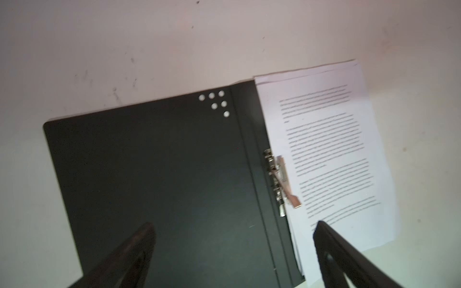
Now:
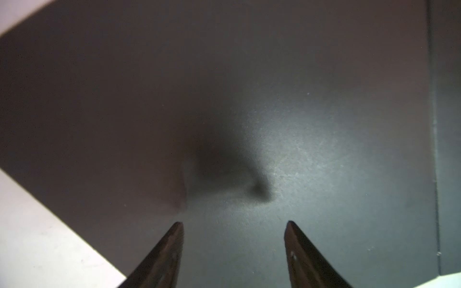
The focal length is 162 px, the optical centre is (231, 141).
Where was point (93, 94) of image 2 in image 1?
[122, 158]
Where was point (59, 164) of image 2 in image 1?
[94, 186]
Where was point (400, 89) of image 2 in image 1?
[248, 169]
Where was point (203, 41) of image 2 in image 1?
[170, 145]
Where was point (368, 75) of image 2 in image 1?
[234, 163]
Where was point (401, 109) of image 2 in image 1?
[250, 178]
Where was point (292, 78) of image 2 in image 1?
[203, 161]
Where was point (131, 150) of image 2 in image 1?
[130, 183]
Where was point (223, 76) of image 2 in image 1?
[176, 157]
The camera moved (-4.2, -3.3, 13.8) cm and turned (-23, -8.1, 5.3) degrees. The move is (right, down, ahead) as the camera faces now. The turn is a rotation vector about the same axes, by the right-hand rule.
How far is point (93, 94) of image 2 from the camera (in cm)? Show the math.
Match in image 1: (122, 158)
Lens distortion: small
With the camera's turn undone = (122, 158) rotated by (23, 8.1, -5.3) degrees = (149, 101)
Shift in x = 149 - 93 = 56 px
Pixels from centre = 149 - 231 = -82 px
Depth = (focal length * move right - pixels from centre * move ahead) / shift = (162 * (-4.2) - (-82) * 13.8) / 56 = (-680.4 - (-1131.6)) / 56 = 451.2 / 56 = 8.1 cm
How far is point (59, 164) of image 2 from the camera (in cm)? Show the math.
Match in image 1: (94, 186)
Lens distortion: small
With the camera's turn undone = (94, 186) rotated by (23, 8.1, -5.3) degrees = (135, 129)
Shift in x = 135 - 59 = 76 px
Pixels from centre = 135 - 231 = -96 px
Depth = (focal length * move right - pixels from centre * move ahead) / shift = (162 * (-4.2) - (-96) * 13.8) / 76 = (-680.4 - (-1324.8)) / 76 = 644.4 / 76 = 8.5 cm
